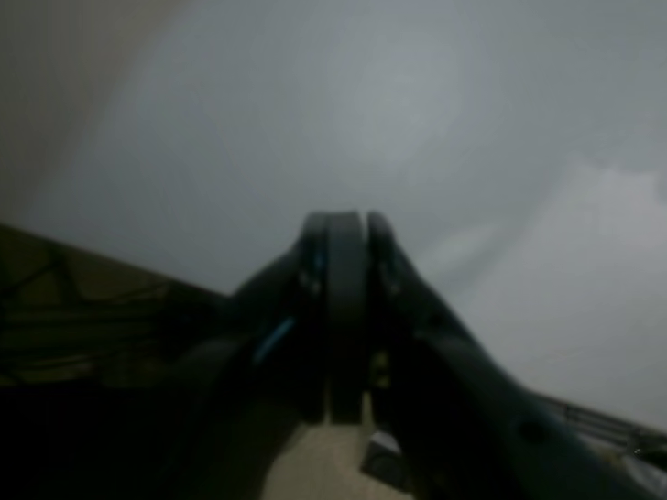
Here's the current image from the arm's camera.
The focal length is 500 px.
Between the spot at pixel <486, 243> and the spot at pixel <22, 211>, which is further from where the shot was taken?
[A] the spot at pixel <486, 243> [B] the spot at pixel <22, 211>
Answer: [B] the spot at pixel <22, 211>
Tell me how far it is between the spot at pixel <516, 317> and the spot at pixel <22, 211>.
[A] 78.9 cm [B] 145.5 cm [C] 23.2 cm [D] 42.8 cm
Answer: [C] 23.2 cm
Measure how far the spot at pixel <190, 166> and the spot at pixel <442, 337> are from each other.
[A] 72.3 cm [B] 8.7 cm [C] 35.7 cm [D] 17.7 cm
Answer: [D] 17.7 cm
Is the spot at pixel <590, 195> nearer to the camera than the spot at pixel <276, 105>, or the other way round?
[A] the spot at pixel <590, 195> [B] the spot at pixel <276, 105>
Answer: [A] the spot at pixel <590, 195>
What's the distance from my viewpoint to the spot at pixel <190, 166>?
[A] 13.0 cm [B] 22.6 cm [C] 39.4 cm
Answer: [B] 22.6 cm
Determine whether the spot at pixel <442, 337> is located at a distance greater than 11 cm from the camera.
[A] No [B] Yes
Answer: [A] No
